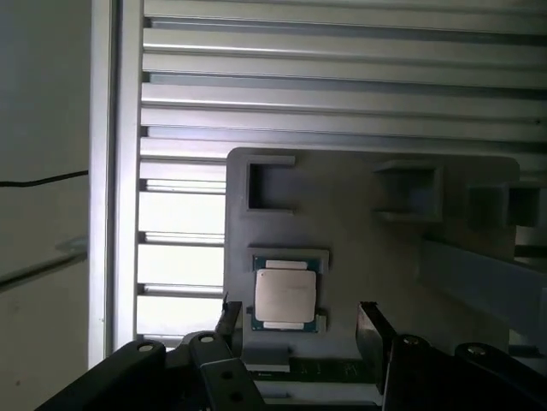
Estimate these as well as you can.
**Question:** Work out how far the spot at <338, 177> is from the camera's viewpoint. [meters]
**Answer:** Approximately 0.246 m.

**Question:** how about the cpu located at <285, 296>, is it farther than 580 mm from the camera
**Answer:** No

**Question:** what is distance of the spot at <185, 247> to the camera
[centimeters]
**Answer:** That's 25.6 cm.

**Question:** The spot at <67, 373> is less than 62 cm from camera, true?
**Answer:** No

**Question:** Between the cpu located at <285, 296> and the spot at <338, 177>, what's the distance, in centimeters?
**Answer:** About 9.3 cm apart.

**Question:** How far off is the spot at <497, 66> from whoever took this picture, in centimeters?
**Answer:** It's roughly 25.0 cm from the lens.

